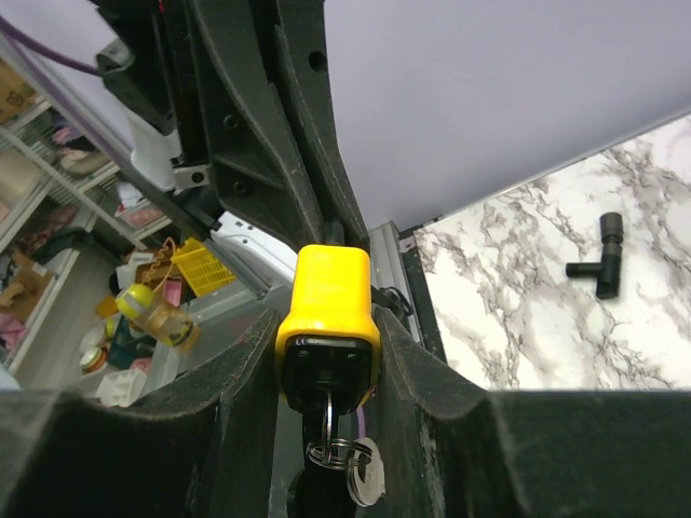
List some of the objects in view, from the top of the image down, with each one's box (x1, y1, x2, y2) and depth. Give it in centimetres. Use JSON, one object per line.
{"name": "cardboard box", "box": [0, 148, 43, 207], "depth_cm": 216.8}
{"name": "cardboard box", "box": [122, 248, 160, 264], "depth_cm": 235.2}
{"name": "cardboard box", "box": [0, 251, 53, 324], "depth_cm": 187.9}
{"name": "cardboard box", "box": [135, 261, 181, 288], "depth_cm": 219.7}
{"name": "plastic jar with yellow lid", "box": [117, 284, 201, 350], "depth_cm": 84.1}

